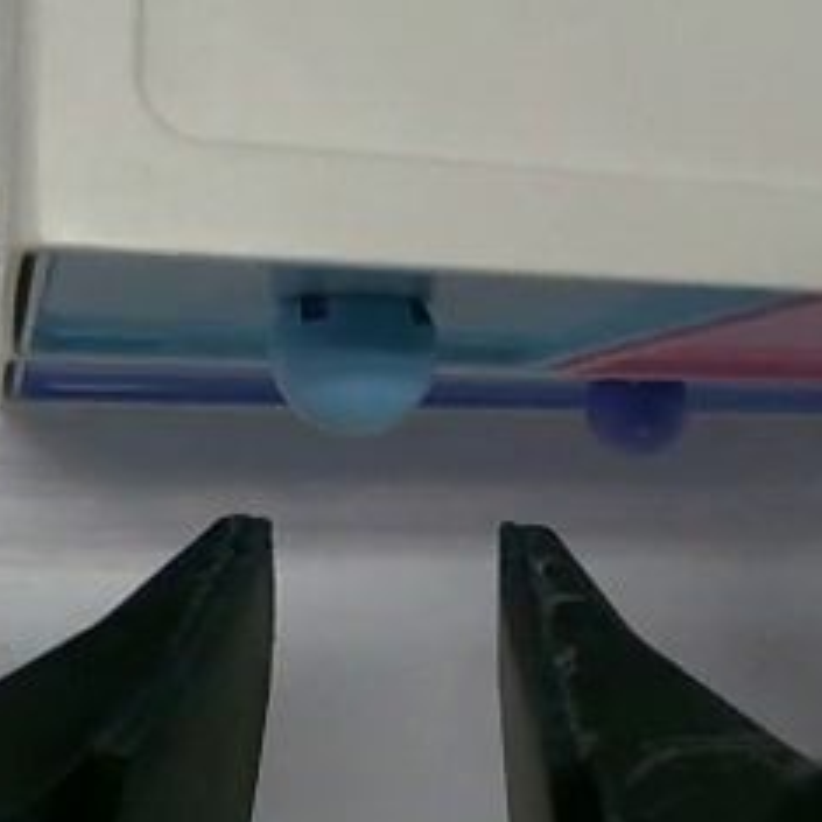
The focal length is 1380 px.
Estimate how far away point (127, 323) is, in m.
0.160
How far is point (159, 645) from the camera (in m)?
0.104
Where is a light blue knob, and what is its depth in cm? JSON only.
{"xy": [355, 355], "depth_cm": 15.1}
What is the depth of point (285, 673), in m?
0.271
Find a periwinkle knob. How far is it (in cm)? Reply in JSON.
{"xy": [634, 411], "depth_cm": 25.0}
